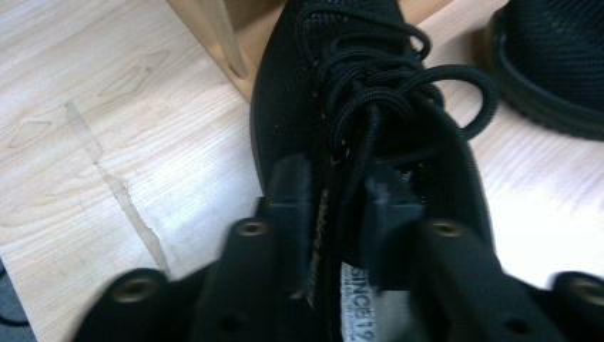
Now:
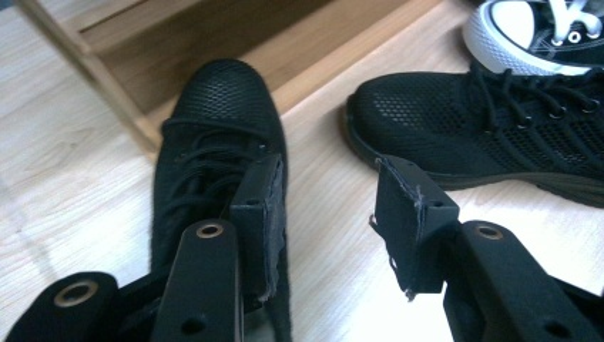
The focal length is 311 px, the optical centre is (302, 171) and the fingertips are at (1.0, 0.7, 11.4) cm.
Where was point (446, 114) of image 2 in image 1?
out of view
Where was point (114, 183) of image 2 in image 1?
[197, 113]
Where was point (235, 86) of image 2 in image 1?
out of view
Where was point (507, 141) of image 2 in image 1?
out of view
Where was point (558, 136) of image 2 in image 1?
out of view
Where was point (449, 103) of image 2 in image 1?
out of view
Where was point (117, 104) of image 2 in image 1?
[196, 24]
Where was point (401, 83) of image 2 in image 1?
out of view
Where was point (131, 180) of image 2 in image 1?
[216, 111]
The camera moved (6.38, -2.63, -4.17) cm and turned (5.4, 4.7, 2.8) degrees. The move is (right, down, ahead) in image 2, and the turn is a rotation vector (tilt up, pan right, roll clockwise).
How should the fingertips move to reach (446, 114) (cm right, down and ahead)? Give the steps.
In image 1: out of view, so can't triangulate
Depth ~ 22.3 cm
Right of the camera = (x - centre x) * depth / focal length = (446 - 302) * 22.3 / 311 = 10.3 cm
Down from the camera = (y - centre y) * depth / focal length = (114 - 171) * 22.3 / 311 = -4.1 cm
Offset = (right, down, depth) - fingertips = (10.3, -4.1, 22.3) - (1.0, 0.7, 11.4) = (9.3, -4.8, 10.9) cm
Between the fingers? no
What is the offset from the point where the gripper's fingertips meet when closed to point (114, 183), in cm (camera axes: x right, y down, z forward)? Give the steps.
In image 1: (197, 113)
Lens distortion: small
Without the rotation = (197, 113) rotated by (-5.4, -4.7, -2.8) degrees = (167, 147)
Shift in x = 167 - 114 = 53 px
Pixels from centre = 167 - 302 = -135 px
Depth = (focal length * move right - pixels from centre * move ahead) / shift = (311 * 6.38 - (-135) * (-4.17)) / 53 = (1984.18 - 562.95) / 53 = 1421.23 / 53 = 26.8 cm
Right of the camera = (x - centre x) * depth / focal length = (114 - 302) * 26.8 / 311 = -16.2 cm
Down from the camera = (y - centre y) * depth / focal length = (183 - 171) * 26.8 / 311 = 1.0 cm
Offset = (right, down, depth) - fingertips = (-16.2, 1.0, 26.8) - (1.0, 0.7, 11.4) = (-17.2, 0.3, 15.4) cm
Between the fingers? no
